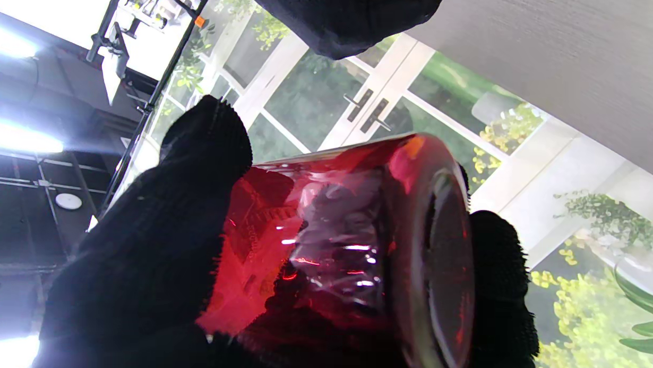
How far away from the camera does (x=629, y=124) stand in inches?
12.88

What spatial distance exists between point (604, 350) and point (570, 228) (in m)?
0.161

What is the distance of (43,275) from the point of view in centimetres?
210.4

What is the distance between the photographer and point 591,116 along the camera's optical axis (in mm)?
362

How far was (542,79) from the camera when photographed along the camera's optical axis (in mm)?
374

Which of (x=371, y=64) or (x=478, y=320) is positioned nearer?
(x=478, y=320)

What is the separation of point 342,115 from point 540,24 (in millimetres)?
369

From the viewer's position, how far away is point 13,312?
1.851m

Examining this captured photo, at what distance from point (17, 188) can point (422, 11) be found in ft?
11.694

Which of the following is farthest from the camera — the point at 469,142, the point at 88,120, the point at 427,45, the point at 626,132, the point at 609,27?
the point at 88,120

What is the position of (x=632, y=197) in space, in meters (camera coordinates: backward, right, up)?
(-0.380, 0.395, -0.018)

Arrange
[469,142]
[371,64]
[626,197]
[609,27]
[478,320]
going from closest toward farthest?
[478,320]
[609,27]
[626,197]
[469,142]
[371,64]

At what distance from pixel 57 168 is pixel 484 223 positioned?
3777mm

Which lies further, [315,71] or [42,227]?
[42,227]

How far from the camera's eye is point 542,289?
41.5 cm

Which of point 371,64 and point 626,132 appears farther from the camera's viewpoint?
point 371,64

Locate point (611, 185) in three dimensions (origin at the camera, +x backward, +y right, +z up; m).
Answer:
(-0.393, 0.379, -0.002)

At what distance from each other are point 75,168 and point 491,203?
3.692 metres

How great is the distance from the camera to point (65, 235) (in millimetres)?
2382

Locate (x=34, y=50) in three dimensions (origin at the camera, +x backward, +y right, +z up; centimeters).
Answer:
(-280.5, -289.5, 132.1)

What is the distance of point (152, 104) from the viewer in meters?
1.051

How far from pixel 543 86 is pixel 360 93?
31.0 centimetres

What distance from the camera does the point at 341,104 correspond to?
62.5cm
